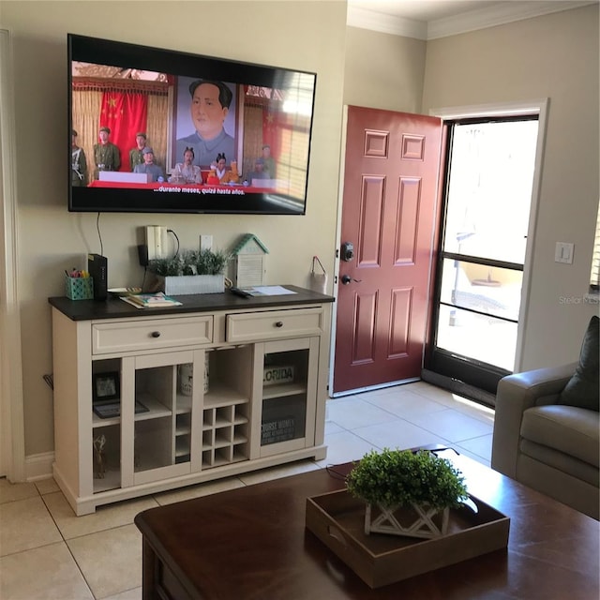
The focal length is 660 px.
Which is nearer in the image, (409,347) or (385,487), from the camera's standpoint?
(385,487)

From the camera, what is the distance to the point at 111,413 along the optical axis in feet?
9.38

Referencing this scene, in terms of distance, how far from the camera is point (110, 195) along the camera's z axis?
2.96 m

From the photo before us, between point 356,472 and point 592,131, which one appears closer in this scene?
point 356,472

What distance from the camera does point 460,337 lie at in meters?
4.75

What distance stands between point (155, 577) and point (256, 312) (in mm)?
1474

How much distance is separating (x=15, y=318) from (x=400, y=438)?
2153mm

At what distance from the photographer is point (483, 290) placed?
179 inches

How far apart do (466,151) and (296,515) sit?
336 cm

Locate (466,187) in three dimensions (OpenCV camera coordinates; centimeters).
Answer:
(115, -78, 461)

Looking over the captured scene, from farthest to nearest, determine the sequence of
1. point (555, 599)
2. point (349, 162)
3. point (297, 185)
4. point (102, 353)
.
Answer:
point (349, 162)
point (297, 185)
point (102, 353)
point (555, 599)

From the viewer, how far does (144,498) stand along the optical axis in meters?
2.97

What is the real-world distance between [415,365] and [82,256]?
267 centimetres

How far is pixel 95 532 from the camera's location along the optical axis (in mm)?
2689

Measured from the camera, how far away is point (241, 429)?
3271 millimetres

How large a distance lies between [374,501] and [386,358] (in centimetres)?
304

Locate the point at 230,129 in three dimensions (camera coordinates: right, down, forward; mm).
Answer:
(-339, -826, 3223)

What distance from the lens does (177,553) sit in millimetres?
1675

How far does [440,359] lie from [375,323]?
0.62m

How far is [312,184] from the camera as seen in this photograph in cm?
367

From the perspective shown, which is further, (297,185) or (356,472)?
(297,185)

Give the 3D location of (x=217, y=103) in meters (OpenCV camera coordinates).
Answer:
(-0.39, -0.93, 3.15)

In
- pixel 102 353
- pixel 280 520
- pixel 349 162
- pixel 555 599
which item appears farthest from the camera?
pixel 349 162
